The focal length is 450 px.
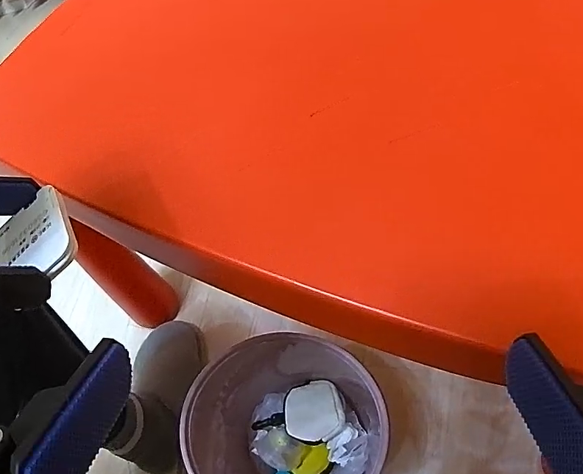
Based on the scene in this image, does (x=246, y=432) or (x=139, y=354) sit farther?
(x=139, y=354)

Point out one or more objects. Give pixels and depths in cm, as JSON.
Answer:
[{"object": "bin", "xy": [199, 423], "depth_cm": 46.1}, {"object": "orange table", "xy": [427, 107], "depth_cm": 24.2}]

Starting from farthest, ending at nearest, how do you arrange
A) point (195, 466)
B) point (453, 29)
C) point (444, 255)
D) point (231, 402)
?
point (231, 402)
point (195, 466)
point (453, 29)
point (444, 255)

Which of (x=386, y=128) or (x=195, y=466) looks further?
(x=195, y=466)

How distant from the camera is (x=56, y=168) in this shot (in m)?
0.272

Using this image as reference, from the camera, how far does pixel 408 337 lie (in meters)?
0.192

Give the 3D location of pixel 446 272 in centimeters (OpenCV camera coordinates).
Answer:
(6.8, 1.6, 19.1)

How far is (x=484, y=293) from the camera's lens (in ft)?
0.599

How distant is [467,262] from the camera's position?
7.54 inches

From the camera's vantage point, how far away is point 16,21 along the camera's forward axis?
1562 mm

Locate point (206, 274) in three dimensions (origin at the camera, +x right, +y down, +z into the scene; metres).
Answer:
(-0.045, 0.020, 0.239)

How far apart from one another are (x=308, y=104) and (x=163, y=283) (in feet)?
1.700

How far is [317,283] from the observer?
0.200 m

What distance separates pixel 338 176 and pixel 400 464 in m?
0.488

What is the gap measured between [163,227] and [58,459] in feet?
0.546

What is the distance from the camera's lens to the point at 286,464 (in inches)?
20.69

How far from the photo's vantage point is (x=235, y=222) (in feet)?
0.734

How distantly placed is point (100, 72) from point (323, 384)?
44.2cm
